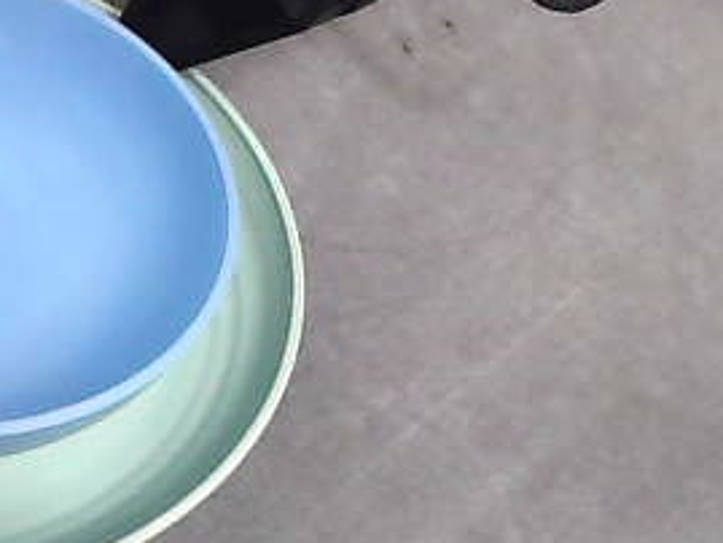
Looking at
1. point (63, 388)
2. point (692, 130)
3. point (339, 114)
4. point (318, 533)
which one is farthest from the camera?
point (692, 130)

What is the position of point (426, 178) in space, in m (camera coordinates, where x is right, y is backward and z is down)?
(0.022, -0.424, -0.032)

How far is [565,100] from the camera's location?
465 millimetres

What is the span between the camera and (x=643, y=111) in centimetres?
47.6

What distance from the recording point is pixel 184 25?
0.379 meters

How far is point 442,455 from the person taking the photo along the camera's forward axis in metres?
0.367

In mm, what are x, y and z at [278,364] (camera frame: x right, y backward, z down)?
(-22, -329, 25)

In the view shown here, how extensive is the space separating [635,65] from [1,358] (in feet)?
0.924

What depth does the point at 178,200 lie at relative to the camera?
33.7cm

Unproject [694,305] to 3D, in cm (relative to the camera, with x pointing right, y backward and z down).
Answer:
(12.0, -43.1, 1.2)

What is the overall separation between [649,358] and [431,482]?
0.098 m

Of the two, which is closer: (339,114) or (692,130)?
(339,114)

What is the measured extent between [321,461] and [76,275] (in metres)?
0.085

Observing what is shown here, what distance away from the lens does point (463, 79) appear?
0.455 m

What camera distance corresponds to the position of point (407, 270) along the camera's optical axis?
1.314 feet

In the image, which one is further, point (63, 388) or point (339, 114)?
point (339, 114)

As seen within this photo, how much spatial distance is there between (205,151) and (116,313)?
1.92 inches

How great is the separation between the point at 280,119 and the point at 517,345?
4.30 inches

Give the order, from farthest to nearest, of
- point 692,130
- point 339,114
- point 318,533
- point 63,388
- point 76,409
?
point 692,130 > point 339,114 > point 318,533 > point 63,388 > point 76,409

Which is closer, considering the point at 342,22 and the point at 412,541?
the point at 412,541

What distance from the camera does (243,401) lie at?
0.325m

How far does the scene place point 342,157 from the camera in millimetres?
417

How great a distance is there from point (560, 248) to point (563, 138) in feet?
0.167
